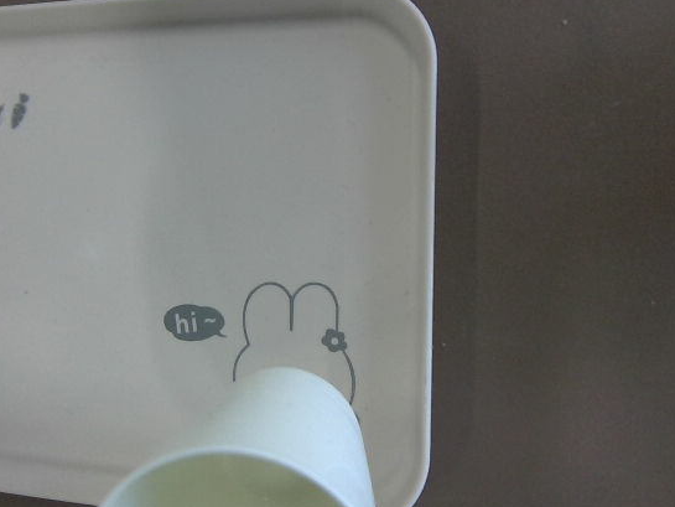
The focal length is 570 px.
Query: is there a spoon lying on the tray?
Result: no, no spoon in view
Query: Does the spot at x=508, y=489 fall at a range of less than 10 cm from the camera? (Y/N)
Result: N
Query: Camera distance of the spot at x=264, y=62? Answer in cm.
Result: 24.6
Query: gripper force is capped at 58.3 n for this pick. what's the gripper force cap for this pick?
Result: the gripper force is capped at 58.3 n.
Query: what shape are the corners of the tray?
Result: the tray's corners are rounded.
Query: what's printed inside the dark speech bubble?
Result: the word "hi" with a squiggle
